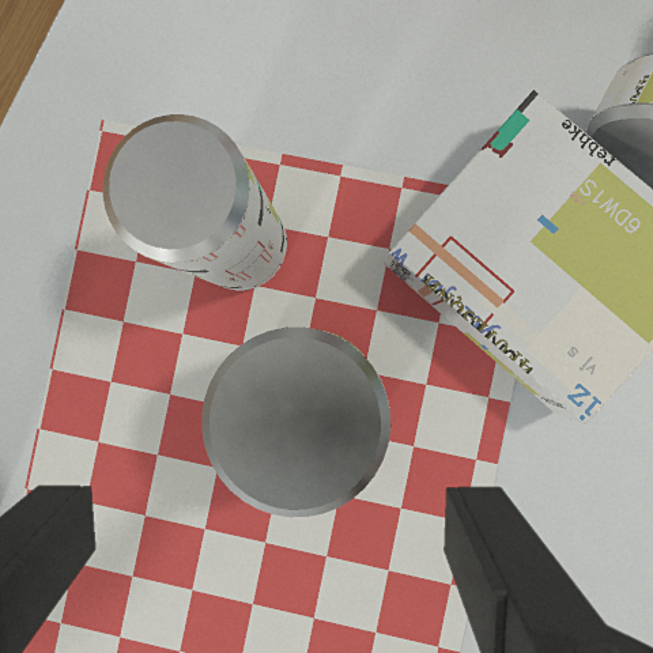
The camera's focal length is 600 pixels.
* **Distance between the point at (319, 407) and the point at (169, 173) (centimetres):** 10 centimeters
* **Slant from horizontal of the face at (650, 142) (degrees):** 90 degrees
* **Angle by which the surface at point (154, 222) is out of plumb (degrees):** 90 degrees
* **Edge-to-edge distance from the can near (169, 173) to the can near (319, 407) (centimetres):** 3 centimeters
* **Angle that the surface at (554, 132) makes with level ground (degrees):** 0 degrees
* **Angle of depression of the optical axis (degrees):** 87 degrees
